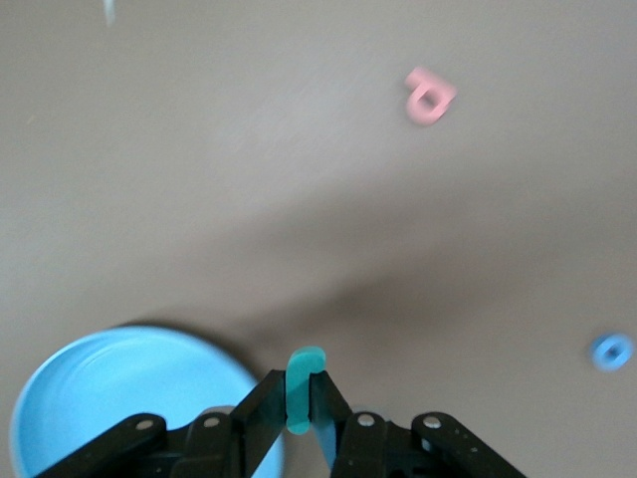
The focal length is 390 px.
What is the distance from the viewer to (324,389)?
133 mm

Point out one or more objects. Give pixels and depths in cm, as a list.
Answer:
- blue plate (90,387): 29.6 cm

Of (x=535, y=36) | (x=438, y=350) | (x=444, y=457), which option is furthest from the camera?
(x=438, y=350)

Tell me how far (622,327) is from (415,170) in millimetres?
194

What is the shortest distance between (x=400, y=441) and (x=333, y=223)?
18.1 cm

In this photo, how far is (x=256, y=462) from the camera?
9.0 cm

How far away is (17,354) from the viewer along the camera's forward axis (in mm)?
298

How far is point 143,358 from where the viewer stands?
28.9 cm

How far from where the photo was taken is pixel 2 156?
0.269m

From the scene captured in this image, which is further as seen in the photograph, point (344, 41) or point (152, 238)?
point (152, 238)

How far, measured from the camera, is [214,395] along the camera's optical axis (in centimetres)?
29.3

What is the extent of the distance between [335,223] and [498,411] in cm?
19.4

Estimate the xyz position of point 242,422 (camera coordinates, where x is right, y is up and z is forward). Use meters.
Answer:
(-0.023, -0.052, 0.111)

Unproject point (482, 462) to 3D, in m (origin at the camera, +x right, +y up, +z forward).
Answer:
(0.038, -0.052, 0.092)

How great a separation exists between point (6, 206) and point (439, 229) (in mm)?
311

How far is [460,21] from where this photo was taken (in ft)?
0.803

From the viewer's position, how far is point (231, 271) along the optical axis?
0.281m

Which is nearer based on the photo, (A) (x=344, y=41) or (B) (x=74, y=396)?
(A) (x=344, y=41)
